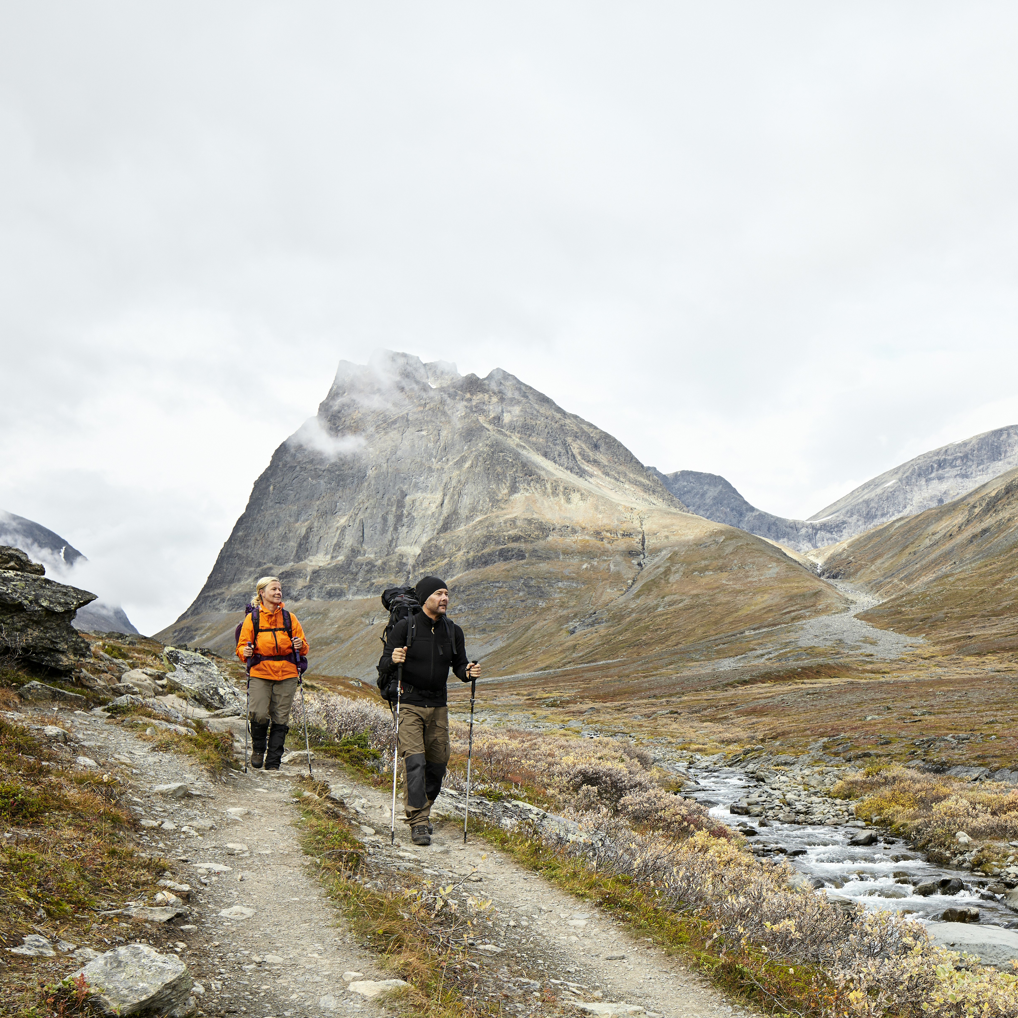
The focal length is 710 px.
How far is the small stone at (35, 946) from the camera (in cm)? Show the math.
Endpoints: (8, 948), (53, 948)
True size ≈ 33.8 cm
Apparent size = 53 - 8 = 45 px
Depth = focal length · true size / apparent size = 710 · 33.8 / 45 = 533.3 cm
